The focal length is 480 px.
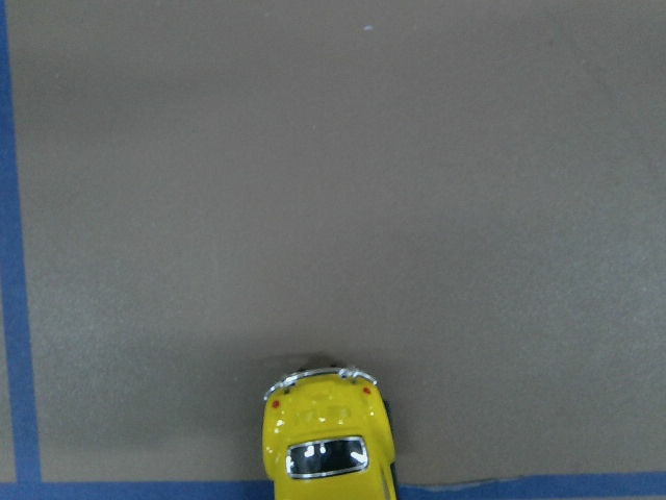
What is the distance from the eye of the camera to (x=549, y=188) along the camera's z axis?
7.36 inches

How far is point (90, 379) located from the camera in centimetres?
19.1

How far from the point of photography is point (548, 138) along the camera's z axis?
0.186 metres

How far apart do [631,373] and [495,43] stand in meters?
0.140

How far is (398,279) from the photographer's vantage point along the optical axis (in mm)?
189

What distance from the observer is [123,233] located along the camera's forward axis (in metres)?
0.189

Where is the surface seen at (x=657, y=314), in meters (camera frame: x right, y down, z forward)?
(0.128, 0.026, 0.189)

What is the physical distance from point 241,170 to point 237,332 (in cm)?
6.4

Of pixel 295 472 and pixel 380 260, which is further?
pixel 380 260

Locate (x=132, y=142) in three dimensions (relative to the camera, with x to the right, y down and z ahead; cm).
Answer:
(-7.8, -4.1, 18.7)

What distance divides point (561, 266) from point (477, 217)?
0.126ft

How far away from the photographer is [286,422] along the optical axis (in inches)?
6.46

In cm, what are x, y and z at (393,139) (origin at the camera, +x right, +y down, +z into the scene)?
(2.4, -4.2, 18.7)

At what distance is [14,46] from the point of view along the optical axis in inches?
7.33

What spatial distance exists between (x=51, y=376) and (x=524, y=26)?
0.231 meters

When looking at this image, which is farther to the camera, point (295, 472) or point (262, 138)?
point (262, 138)

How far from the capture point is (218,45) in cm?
18.6

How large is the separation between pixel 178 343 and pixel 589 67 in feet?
0.634

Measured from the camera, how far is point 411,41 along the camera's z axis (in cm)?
18.5

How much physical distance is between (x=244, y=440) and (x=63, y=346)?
0.265 feet
